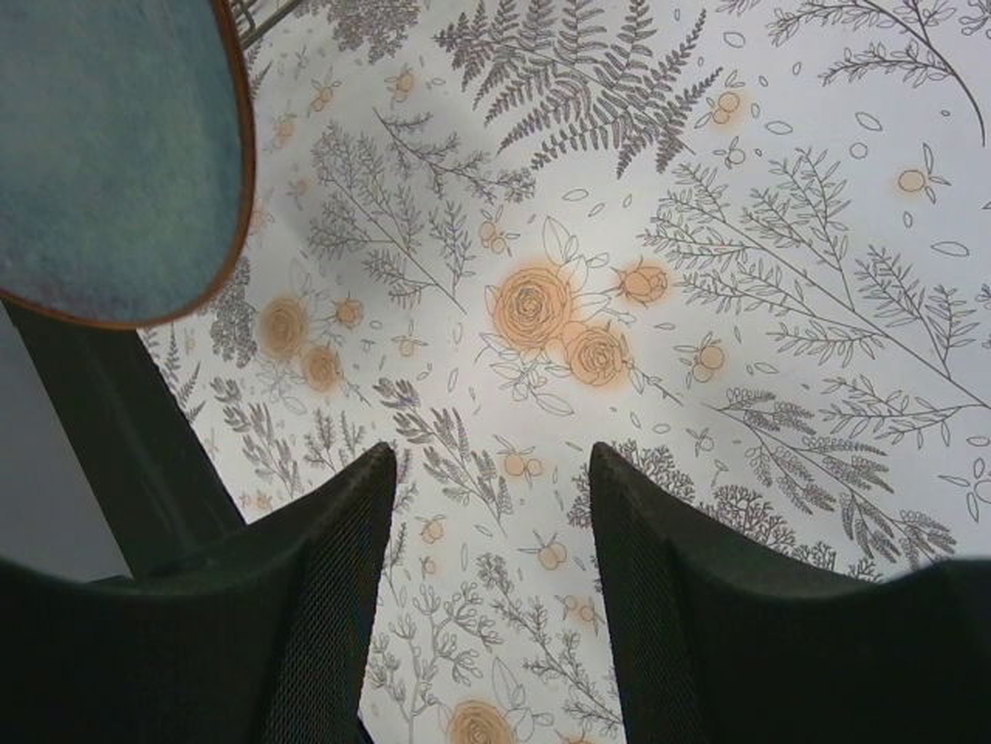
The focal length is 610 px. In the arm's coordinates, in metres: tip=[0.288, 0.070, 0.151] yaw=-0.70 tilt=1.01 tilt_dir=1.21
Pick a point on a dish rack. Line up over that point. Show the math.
Dish rack: pixel (253, 34)
Spot straight below the gripper: (639, 438)
Offset right in the picture ~ -0.253 m
Offset up in the picture ~ 0.260 m
Picture right, in the arm's axes = (cos(yaw), sin(yaw)) = (cos(-0.70), sin(-0.70)) = (0.765, -0.644)
Picture up, in the arm's axes = (-sin(yaw), cos(yaw)) = (0.644, 0.765)
Move = offset right * picture right + offset up * picture up = -0.253 * (0.765, -0.644) + 0.260 * (0.644, 0.765) = (-0.026, 0.362) m
Goal = tip + move = (0.288, 0.070) + (-0.026, 0.362) = (0.262, 0.432) m
Distance to move = sqrt((-0.026)**2 + 0.362**2) = 0.363 m
Lined up before the move (within 0.02 m)? 0.363 >= 0.02, so no
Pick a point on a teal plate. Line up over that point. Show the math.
Teal plate: pixel (129, 127)
Spot straight below the gripper: (639, 438)
Offset right in the picture ~ -0.110 m
Offset up in the picture ~ 0.097 m
Picture right, in the arm's axes = (cos(yaw), sin(yaw)) = (cos(-0.70), sin(-0.70)) = (0.765, -0.644)
Picture up, in the arm's axes = (-sin(yaw), cos(yaw)) = (0.644, 0.765)
Move = offset right * picture right + offset up * picture up = -0.110 * (0.765, -0.644) + 0.097 * (0.644, 0.765) = (-0.022, 0.145) m
Goal = tip + move = (0.288, 0.070) + (-0.022, 0.145) = (0.266, 0.215) m
Distance to move = sqrt((-0.022)**2 + 0.145**2) = 0.147 m
Lined up before the move (within 0.02 m)? 0.147 >= 0.02, so no
